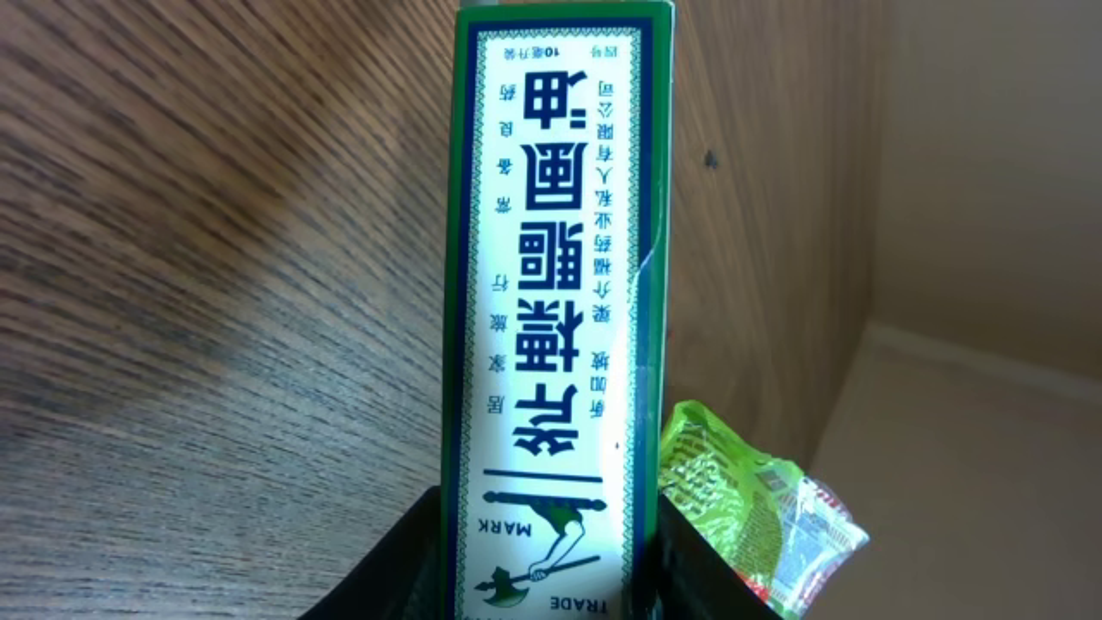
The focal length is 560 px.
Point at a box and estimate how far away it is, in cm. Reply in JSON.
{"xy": [563, 66], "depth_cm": 7.6}
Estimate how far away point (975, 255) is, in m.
0.579
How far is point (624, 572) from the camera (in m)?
0.073
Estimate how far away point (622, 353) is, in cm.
7.3
